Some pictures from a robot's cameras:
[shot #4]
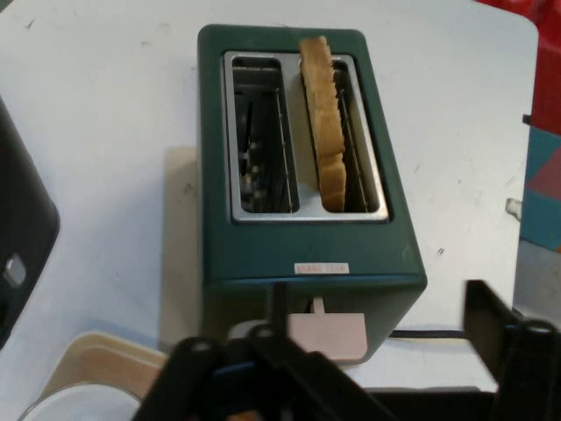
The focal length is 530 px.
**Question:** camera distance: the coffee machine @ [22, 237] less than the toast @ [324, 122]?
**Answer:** nope

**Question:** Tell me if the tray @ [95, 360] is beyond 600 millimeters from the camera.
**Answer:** nope

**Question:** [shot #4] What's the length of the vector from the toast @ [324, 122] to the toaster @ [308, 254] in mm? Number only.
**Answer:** 74

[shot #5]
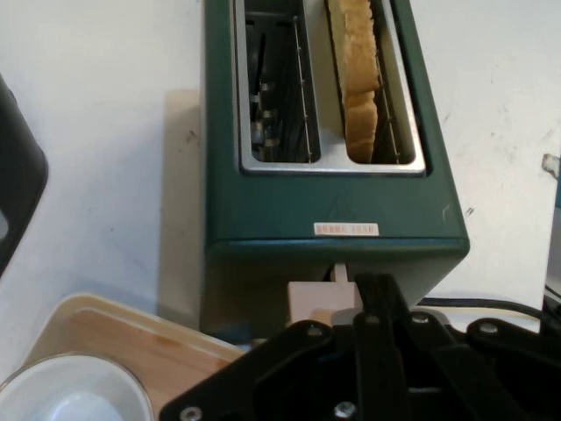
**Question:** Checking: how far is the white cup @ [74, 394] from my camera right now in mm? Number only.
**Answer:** 335

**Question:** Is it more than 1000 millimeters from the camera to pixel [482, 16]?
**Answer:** nope

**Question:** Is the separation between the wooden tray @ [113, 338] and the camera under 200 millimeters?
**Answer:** nope

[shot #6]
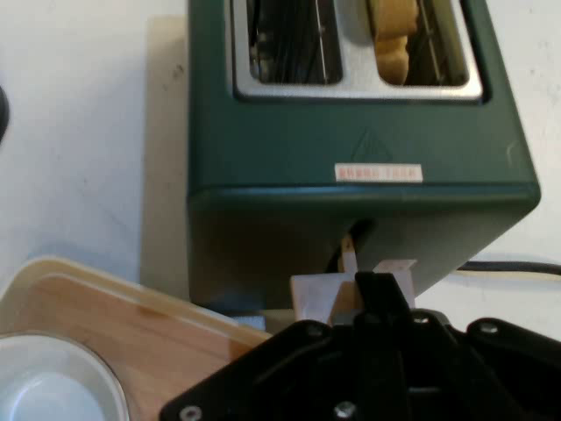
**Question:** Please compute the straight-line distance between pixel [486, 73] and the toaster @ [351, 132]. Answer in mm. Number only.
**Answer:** 64

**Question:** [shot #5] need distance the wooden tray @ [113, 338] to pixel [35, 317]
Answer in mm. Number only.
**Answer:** 58

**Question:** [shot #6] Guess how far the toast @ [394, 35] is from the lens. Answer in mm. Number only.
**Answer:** 196

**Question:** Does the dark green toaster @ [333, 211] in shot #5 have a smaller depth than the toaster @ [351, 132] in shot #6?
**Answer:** nope

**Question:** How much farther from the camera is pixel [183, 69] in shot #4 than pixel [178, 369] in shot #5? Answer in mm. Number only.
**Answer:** 228

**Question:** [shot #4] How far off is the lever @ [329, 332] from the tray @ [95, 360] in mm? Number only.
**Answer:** 209

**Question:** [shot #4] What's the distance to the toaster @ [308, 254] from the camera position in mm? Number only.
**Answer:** 294

